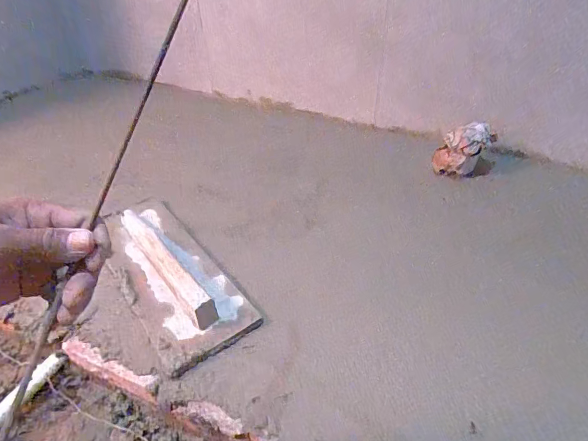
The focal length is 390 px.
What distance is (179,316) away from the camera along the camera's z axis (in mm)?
674

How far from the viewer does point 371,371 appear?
61.2cm

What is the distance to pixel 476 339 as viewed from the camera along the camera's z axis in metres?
0.640

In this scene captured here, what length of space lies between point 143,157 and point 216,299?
41.1 cm

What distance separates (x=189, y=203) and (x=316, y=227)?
12.42 inches

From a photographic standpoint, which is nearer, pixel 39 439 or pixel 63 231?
pixel 63 231

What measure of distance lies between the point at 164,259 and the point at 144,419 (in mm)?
261

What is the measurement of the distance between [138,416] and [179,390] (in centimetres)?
10.7

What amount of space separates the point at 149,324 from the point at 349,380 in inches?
13.47

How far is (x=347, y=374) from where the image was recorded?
0.610 meters

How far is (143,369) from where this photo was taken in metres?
0.612

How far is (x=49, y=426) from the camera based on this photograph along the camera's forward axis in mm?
623

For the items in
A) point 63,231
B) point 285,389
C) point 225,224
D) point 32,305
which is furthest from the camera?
point 225,224

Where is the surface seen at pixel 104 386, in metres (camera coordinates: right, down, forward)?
(-0.324, 0.285, 0.674)

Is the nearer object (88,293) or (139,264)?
(88,293)

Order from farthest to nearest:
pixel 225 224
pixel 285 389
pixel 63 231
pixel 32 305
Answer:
pixel 225 224 → pixel 32 305 → pixel 285 389 → pixel 63 231

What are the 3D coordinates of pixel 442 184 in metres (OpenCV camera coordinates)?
(0.404, -0.097, 1.071)

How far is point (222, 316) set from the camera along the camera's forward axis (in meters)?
0.664

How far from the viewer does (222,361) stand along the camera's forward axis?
621 millimetres

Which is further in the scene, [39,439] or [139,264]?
[139,264]

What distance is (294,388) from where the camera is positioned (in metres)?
0.594

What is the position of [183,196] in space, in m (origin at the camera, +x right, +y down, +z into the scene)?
(-0.268, -0.059, 0.959)

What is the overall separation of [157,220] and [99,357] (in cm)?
33.2
